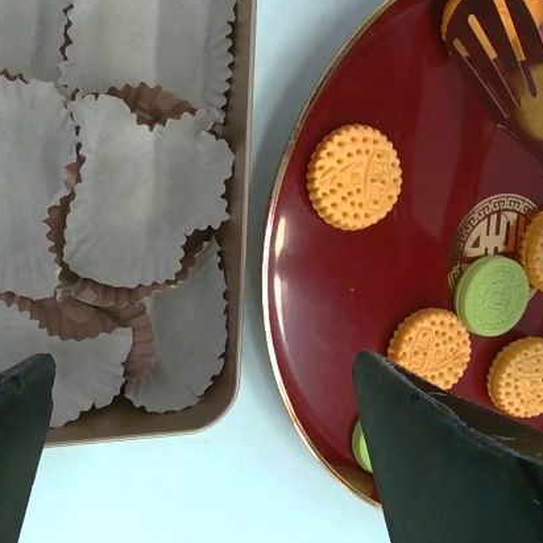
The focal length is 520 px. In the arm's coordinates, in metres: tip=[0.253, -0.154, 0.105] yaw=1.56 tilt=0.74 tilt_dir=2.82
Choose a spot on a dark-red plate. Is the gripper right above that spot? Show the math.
Dark-red plate: pixel (340, 289)
Where the gripper would land: (155, 312)
Gap right in the picture ≈ 0.097 m
Gap up in the picture ≈ 0.004 m
Picture right, in the arm's axes = (cos(yaw), sin(yaw)) = (cos(1.56), sin(1.56)) = (0.011, 1.000)
Picture up, in the arm's axes = (-sin(yaw), cos(yaw)) = (-1.000, 0.011)
Move = gap right * picture right + gap up * picture up = 0.097 * (0.011, 1.000) + 0.004 * (-1.000, 0.011) = (-0.003, 0.097) m
Goal = tip + move = (0.253, -0.154) + (-0.003, 0.097) = (0.250, -0.057) m
Distance to move = sqrt((-0.003)^2 + 0.097^2) = 0.097 m
Lined up (within 0.02 m)? 0.097 >= 0.02, so no
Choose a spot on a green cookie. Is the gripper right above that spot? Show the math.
Green cookie: pixel (492, 291)
Where the gripper would land: (155, 312)
Gap right in the picture ≈ 0.184 m
Gap up in the picture ≈ 0.000 m
Picture right, in the arm's axes = (cos(yaw), sin(yaw)) = (cos(1.56), sin(1.56)) = (0.011, 1.000)
Picture up, in the arm's axes = (-sin(yaw), cos(yaw)) = (-1.000, 0.011)
Move = gap right * picture right + gap up * picture up = 0.184 * (0.011, 1.000) + 0.000 * (-1.000, 0.011) = (0.002, 0.184) m
Goal = tip + move = (0.253, -0.154) + (0.002, 0.184) = (0.255, 0.030) m
Distance to move = sqrt(0.002^2 + 0.184^2) = 0.184 m
Lined up (within 0.02 m)? 0.184 >= 0.02, so no
